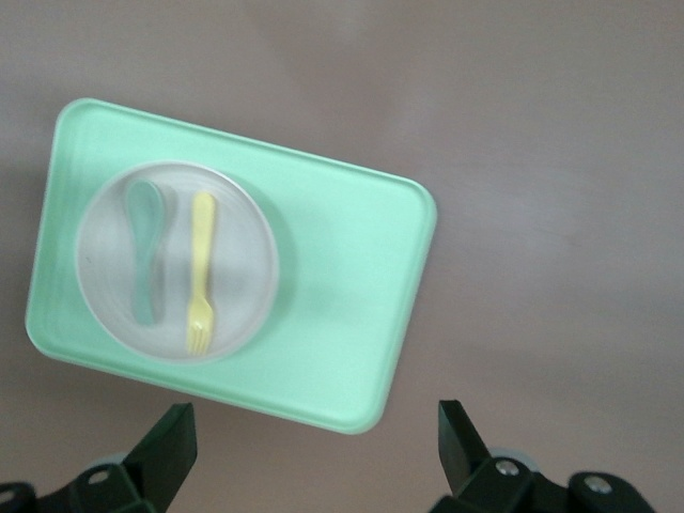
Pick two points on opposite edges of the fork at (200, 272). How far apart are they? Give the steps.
Actual size ≈ 16.6 cm
Edge pixels: (199, 354), (202, 192)
Apparent size = sqrt((202 - 199)^2 + (354 - 192)^2) = 162 px
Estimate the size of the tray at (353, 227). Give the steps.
Actual size ≈ 38.3 cm
Edge pixels: (42, 221), (409, 314)
Apparent size = sqrt((409 - 42)^2 + (314 - 221)^2) = 379 px
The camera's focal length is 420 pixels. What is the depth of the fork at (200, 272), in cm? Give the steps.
Depth = focal length * actual size / apparent size = 420 * 16.6 / 162 = 43.0 cm
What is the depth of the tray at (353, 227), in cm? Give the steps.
Depth = focal length * actual size / apparent size = 420 * 38.3 / 379 = 42.4 cm
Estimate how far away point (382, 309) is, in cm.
42.1
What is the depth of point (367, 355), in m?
0.426
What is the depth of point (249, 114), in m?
0.406
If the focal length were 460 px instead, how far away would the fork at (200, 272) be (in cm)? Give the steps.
Depth = focal length * actual size / apparent size = 460 * 16.6 / 162 = 47.1 cm
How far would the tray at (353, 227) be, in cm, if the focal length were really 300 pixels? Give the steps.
Depth = focal length * actual size / apparent size = 300 * 38.3 / 379 = 30.3 cm
